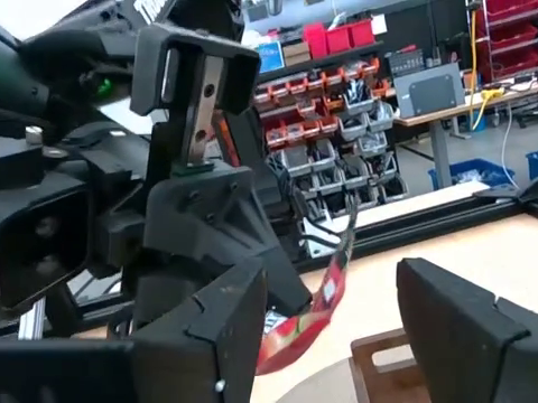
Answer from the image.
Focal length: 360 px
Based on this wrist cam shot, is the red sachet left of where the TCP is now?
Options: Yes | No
Yes

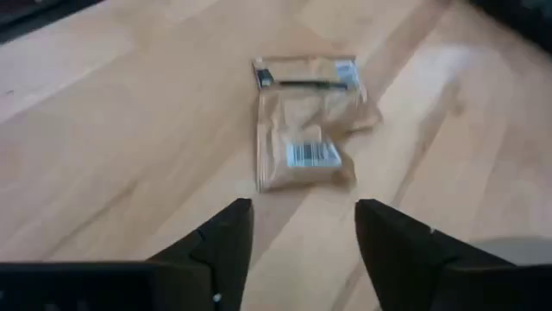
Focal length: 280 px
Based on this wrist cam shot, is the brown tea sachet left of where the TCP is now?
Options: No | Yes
No

